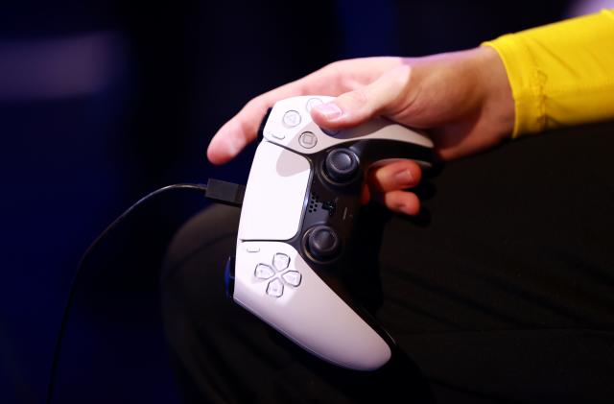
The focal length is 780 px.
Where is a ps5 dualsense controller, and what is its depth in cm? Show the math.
Pixel: (313, 230)
Edge pixels: (307, 349), (318, 96)
Apparent size = sqrt((318 - 307)**2 + (349 - 96)**2) = 253 px
Physical size ~ 15.7 cm
Depth = focal length * physical size / apparent size = 780 * 15.7 / 253 = 48.4 cm
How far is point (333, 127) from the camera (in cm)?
50.1
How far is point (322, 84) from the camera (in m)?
0.574
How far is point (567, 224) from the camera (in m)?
0.502
